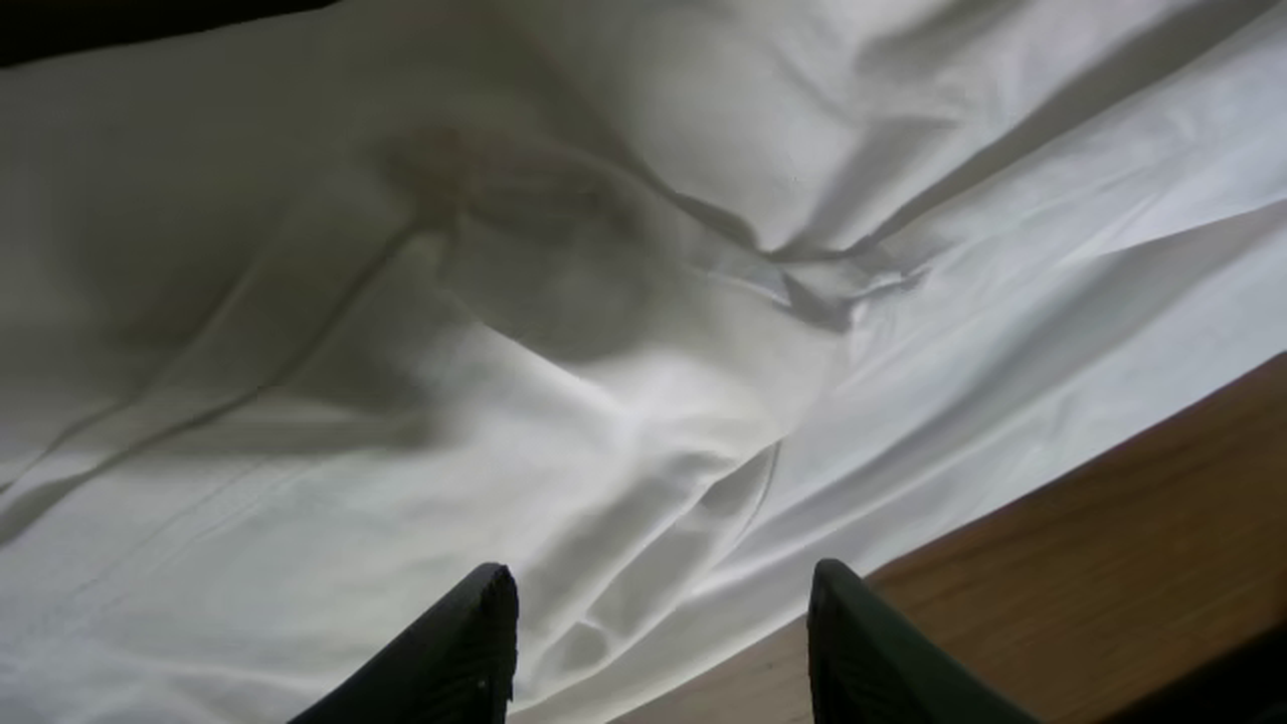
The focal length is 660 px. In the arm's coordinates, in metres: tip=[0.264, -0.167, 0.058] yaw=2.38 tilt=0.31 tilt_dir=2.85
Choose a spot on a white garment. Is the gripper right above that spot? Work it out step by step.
White garment: at (636, 298)
Spot straight below the gripper: (568, 420)
Offset right in the picture ≈ 0.017 m
Offset up in the picture ≈ 0.029 m
Picture right, in the arm's axes = (cos(yaw), sin(yaw)) = (cos(2.38), sin(2.38)) = (-0.724, 0.690)
Picture up, in the arm's axes = (-sin(yaw), cos(yaw)) = (-0.690, -0.724)
Move = offset right × picture right + offset up × picture up = 0.017 × (-0.724, 0.690) + 0.029 × (-0.690, -0.724) = (-0.032, -0.009) m
Goal = tip + move = (0.264, -0.167) + (-0.032, -0.009) = (0.232, -0.176) m
Length of the move = √((-0.032)² + (-0.009)²) = 0.033 m
Lined up (within 0.02 m)? 0.033 ≥ 0.02, so no
